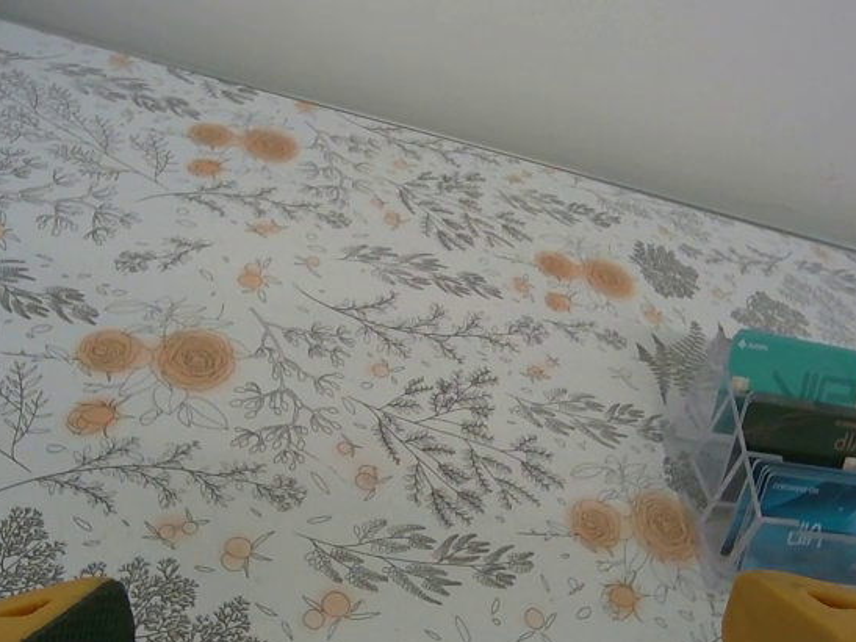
Operator: Is the gripper to the left of the dark card at (808, 429) in the image? Return a boolean.
Robot: true
Operator: Would a 14 inches advance of the TCP along its approach vector fall short of the dark card at (808, 429)? Return a boolean.
Robot: false
